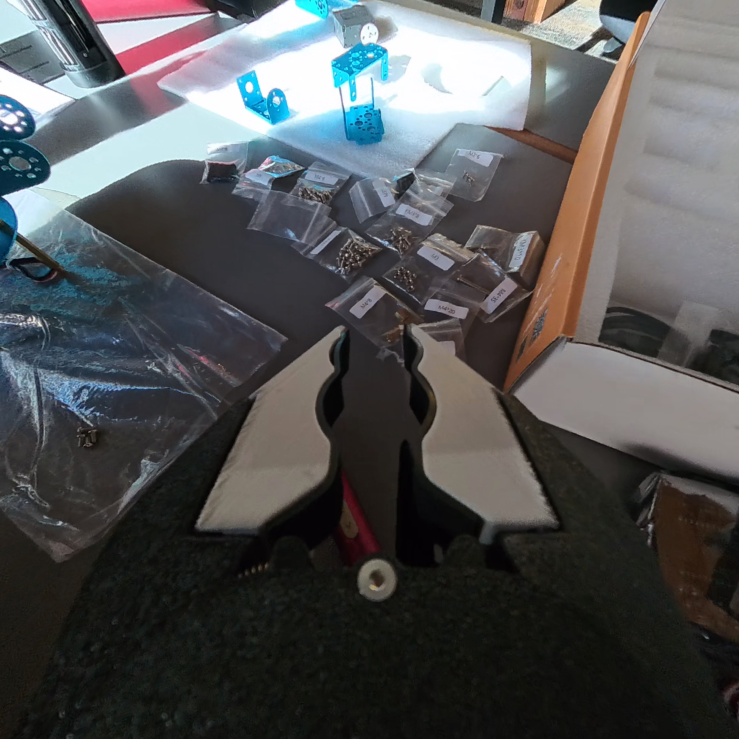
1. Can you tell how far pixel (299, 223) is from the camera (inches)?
10.9 in
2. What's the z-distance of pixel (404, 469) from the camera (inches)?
7.8 in
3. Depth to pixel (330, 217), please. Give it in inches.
11.3 in
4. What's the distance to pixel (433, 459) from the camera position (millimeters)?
76 mm
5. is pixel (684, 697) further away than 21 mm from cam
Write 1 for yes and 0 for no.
1
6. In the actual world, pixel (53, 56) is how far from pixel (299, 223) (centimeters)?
43.8 cm
